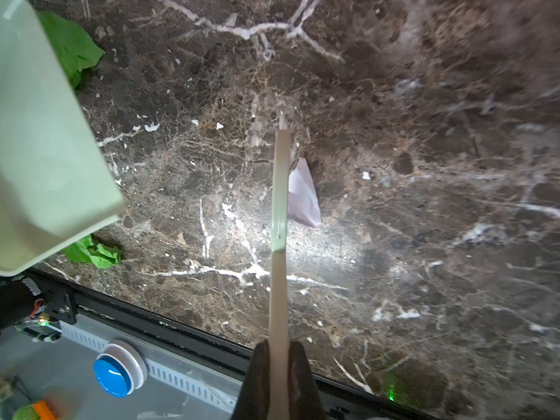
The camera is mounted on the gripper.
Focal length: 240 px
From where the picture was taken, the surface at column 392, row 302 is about 9.3 in away.
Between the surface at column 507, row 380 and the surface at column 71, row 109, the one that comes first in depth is the surface at column 71, row 109.
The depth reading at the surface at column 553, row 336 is 7.9 in.
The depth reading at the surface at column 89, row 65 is 10.5 in.
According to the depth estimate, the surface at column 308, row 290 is 10.3 in from the camera.
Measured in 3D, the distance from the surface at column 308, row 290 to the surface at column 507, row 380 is 7.7 in.
